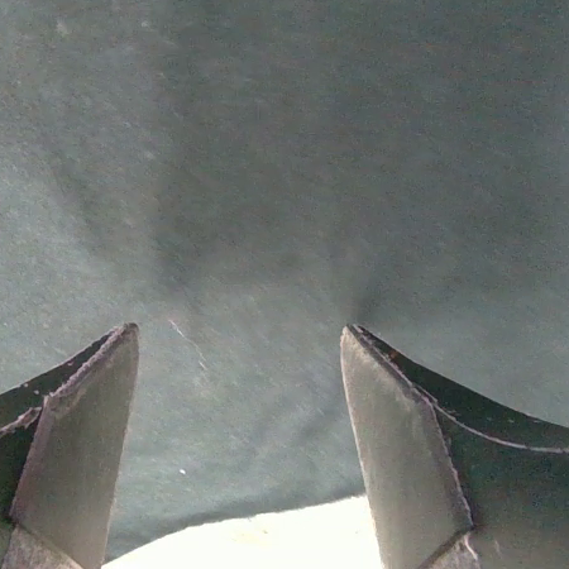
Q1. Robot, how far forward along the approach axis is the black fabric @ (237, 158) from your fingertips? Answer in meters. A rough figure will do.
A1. Approximately 0.03 metres.

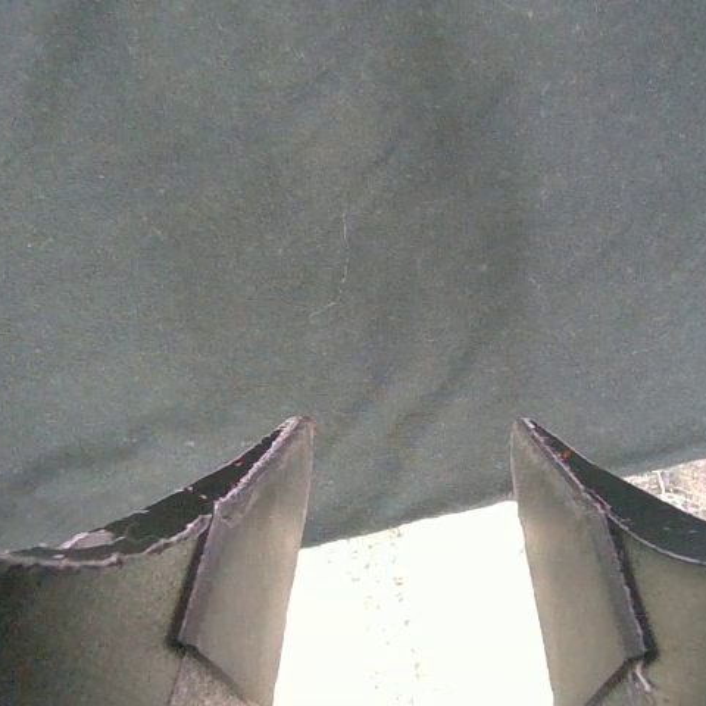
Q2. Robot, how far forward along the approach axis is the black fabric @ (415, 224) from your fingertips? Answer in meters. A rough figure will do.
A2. Approximately 0.07 metres.

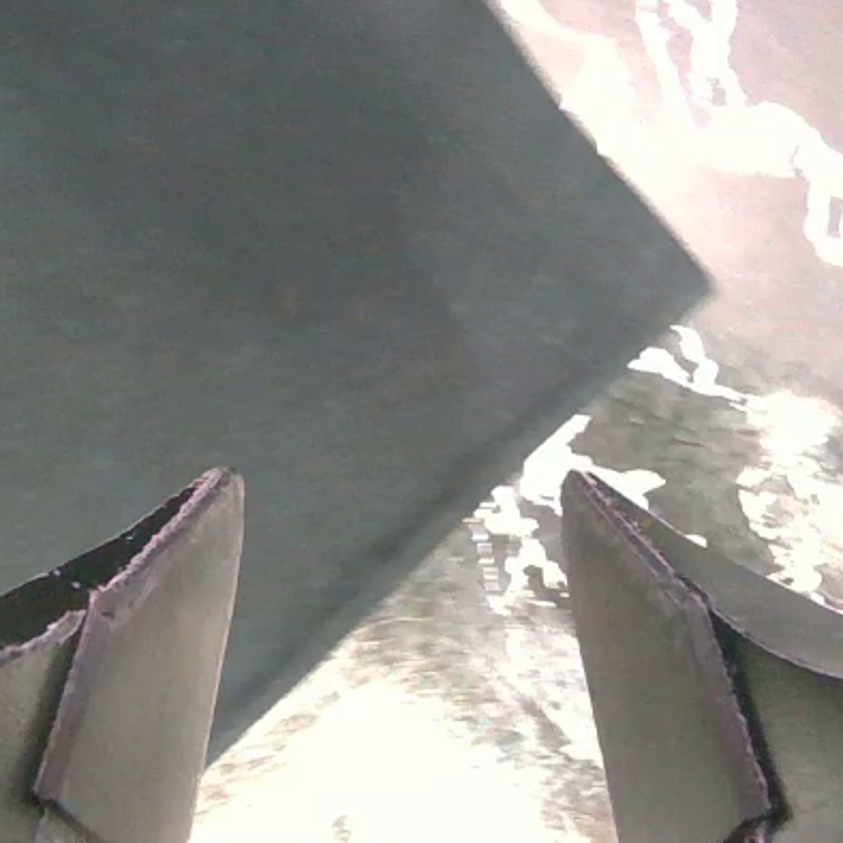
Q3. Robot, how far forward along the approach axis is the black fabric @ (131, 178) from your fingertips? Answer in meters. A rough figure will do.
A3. Approximately 0.06 metres.

